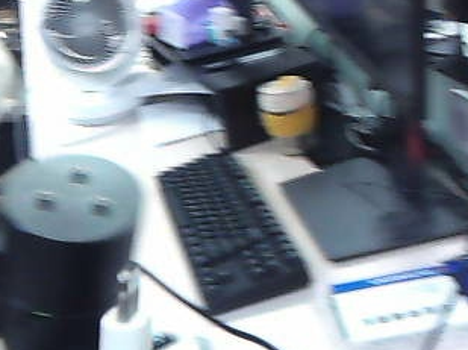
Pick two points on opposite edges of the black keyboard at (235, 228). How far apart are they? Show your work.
Physical size ≈ 13.0 cm
Opposite edges: (184, 249), (272, 213)
Size in the image = √((272 − 184)² + (249 − 213)²) = 95 px
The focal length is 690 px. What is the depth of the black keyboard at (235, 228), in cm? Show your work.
Depth = focal length × physical size ÷ size in the image = 690 × 13.0 ÷ 95 = 94.4 cm
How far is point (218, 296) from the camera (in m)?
0.825
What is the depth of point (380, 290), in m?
0.792
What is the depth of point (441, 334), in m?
0.730
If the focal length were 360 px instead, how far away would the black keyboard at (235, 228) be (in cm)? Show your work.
Depth = focal length × physical size ÷ size in the image = 360 × 13.0 ÷ 95 = 49.3 cm
